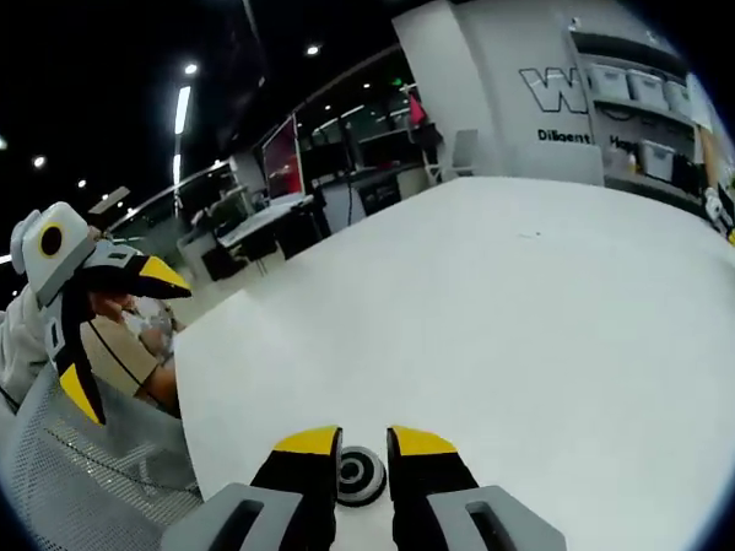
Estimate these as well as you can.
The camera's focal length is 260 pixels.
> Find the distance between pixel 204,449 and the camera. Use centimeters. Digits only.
17.9
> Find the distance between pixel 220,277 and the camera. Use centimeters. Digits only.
316.0
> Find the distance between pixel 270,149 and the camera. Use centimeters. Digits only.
74.9
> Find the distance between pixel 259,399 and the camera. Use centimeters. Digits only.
23.4
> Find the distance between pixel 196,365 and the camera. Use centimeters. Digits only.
31.6
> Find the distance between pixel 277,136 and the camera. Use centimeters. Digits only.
67.8
